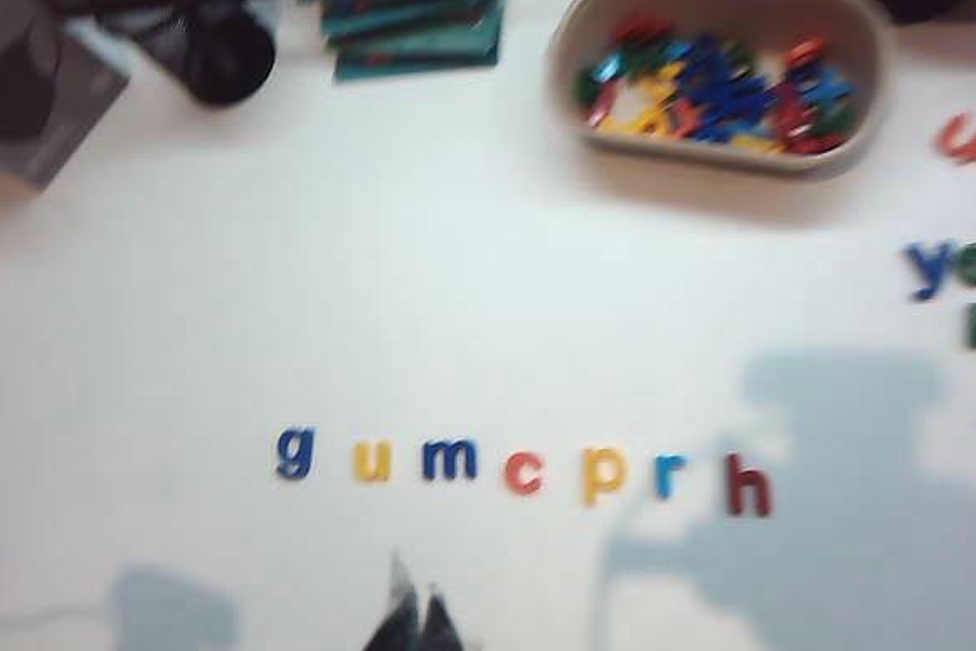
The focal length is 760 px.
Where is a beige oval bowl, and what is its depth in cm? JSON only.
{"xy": [771, 12], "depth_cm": 46.0}
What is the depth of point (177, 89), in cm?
62.2
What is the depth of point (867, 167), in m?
0.448
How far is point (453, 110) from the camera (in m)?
0.541
